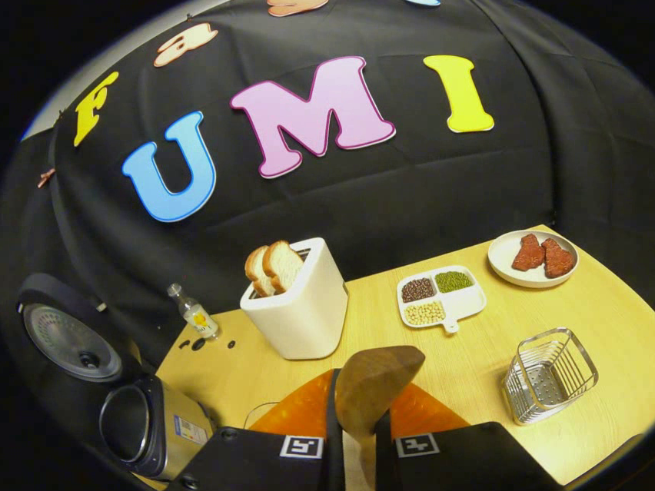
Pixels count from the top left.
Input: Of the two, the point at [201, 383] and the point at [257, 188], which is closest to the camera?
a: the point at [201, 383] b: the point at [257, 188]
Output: a
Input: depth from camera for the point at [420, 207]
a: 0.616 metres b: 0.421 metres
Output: a
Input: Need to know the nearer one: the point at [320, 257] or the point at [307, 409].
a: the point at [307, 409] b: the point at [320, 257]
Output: a
